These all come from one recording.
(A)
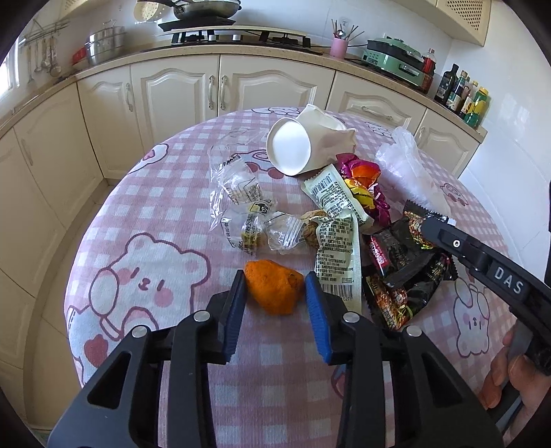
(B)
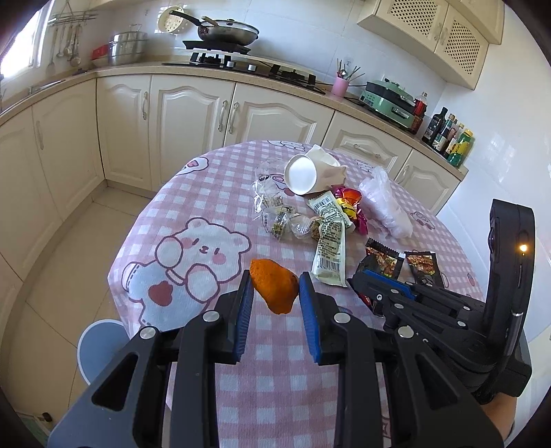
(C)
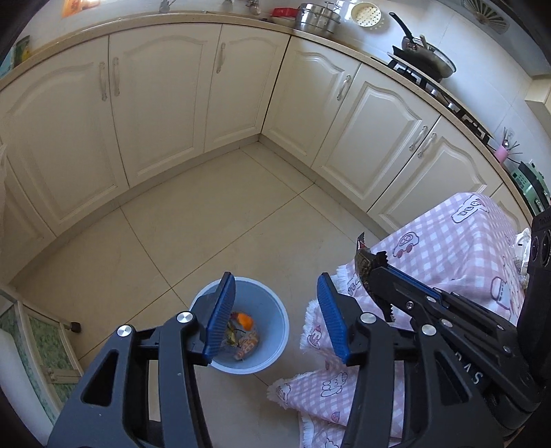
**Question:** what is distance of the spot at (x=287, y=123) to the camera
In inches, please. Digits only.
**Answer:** 44.1

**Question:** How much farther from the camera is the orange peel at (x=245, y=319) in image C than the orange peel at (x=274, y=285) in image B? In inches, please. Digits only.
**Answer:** 20.7

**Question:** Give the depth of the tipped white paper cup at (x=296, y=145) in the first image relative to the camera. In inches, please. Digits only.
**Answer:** 6.9

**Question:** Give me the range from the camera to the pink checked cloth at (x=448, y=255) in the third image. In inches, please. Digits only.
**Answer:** 8.7

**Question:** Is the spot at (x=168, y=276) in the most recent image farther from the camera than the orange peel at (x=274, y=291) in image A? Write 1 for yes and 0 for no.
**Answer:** 1

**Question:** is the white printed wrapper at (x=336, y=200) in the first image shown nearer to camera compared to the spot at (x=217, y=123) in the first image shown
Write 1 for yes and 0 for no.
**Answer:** 1

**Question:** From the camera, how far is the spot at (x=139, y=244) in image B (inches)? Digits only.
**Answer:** 6.5

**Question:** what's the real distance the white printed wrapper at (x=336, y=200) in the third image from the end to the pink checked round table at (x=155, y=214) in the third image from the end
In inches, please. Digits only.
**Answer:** 5.6

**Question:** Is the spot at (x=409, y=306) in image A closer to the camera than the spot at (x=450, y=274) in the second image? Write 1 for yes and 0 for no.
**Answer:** 1

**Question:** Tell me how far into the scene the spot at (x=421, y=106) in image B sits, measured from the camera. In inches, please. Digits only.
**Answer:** 35.2

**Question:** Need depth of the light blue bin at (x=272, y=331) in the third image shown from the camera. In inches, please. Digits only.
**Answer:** 21.8

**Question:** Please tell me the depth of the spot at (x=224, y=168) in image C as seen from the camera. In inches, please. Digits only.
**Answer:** 43.8

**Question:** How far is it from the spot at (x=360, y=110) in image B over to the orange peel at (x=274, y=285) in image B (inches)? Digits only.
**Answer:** 35.5

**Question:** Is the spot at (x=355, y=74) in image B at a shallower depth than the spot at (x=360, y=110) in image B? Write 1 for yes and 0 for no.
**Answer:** 0

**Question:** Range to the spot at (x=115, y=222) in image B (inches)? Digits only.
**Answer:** 37.1

